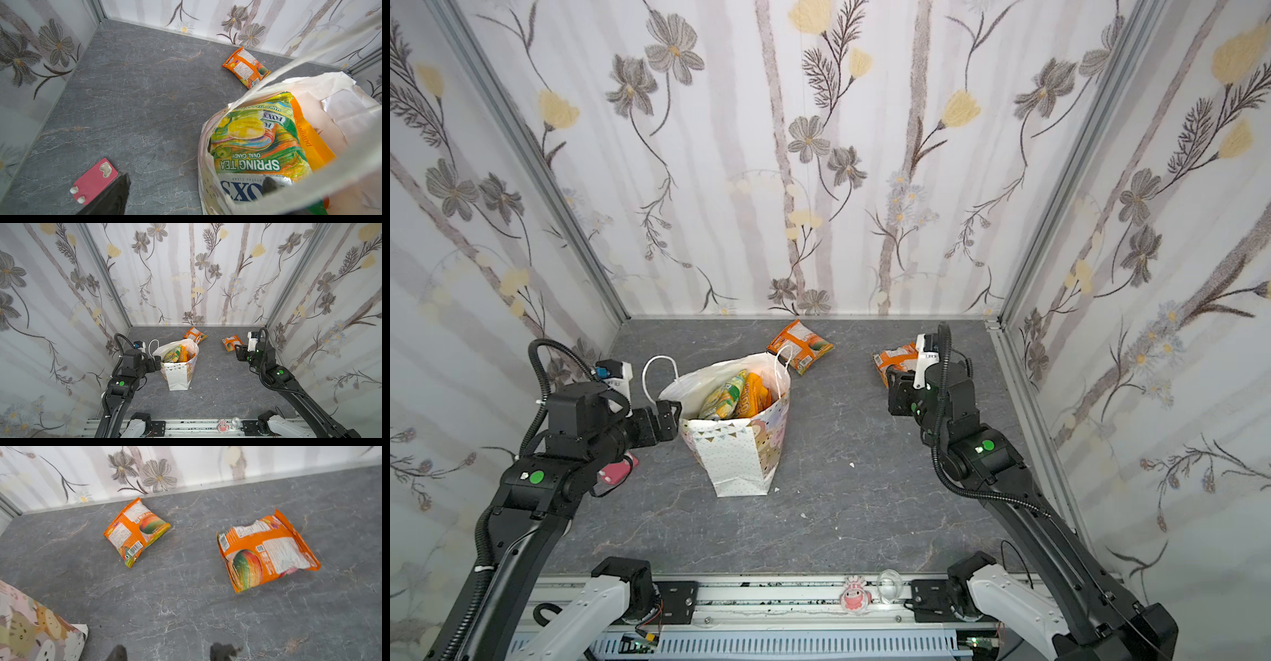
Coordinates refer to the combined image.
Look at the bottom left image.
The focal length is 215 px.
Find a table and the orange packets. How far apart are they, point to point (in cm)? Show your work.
Table: pixel (315, 648), depth ≈ 30.4 cm
Orange packets: pixel (137, 531), depth ≈ 50.4 cm
Difference in the image plane ≈ 32.0 cm
Depth difference = 50.4 − 30.4 = 20.0 cm
Straight-line distance = √(difference in the image plane² + depth difference²) = √(32.0² + 20.0²) = 37.7 cm
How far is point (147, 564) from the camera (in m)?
0.48
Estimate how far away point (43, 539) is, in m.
0.66
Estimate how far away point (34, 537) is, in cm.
67.7
